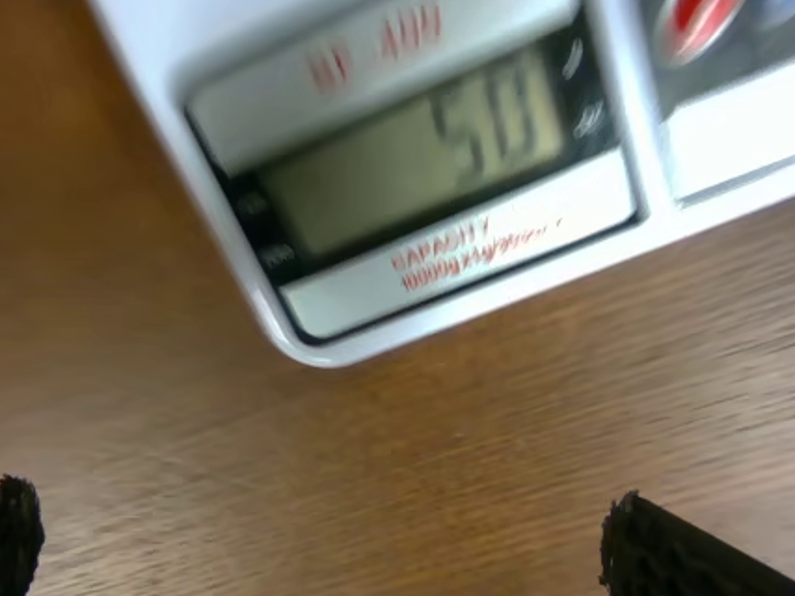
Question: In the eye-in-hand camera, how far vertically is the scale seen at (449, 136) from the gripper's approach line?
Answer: It's 2.1 inches up.

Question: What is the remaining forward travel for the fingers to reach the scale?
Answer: 1.4 inches more.

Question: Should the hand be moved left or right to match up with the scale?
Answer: I'm going with right.

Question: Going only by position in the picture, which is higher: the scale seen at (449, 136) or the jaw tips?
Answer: The scale seen at (449, 136) is higher in the picture.

